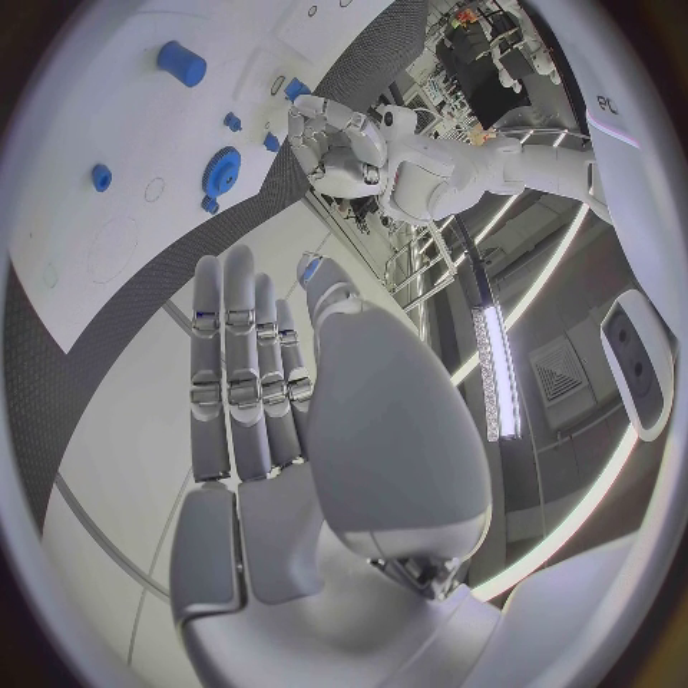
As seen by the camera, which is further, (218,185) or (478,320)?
(478,320)

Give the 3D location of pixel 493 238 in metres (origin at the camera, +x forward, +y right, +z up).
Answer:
(2.698, 2.880, 1.565)

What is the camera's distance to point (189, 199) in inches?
7.09

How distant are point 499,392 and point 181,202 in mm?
812

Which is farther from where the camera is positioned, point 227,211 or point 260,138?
point 227,211

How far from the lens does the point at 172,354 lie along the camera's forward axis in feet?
2.785

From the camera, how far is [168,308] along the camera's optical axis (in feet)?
2.741

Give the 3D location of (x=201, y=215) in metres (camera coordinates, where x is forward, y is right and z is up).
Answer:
(0.227, -0.208, 0.157)

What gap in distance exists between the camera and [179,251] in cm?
23.9

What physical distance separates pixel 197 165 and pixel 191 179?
1.7cm

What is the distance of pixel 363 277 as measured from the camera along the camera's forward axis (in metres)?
1.407

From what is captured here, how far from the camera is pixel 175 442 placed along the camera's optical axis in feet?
2.706

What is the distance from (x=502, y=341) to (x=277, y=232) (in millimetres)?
1282

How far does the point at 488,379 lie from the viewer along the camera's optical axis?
0.517 meters

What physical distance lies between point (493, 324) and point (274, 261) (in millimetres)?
1169

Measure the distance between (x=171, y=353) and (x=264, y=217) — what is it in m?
0.858

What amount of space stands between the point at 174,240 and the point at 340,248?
1252 mm

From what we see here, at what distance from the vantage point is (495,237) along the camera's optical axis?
2.667 metres

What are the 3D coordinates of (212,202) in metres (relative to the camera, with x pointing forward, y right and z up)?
(0.212, -0.176, 0.160)

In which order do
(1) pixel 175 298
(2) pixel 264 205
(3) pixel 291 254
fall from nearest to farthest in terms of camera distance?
(2) pixel 264 205, (1) pixel 175 298, (3) pixel 291 254

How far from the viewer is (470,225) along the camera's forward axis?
9.545ft

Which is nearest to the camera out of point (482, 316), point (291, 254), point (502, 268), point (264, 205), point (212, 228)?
point (212, 228)

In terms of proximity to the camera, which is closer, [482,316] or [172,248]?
[172,248]
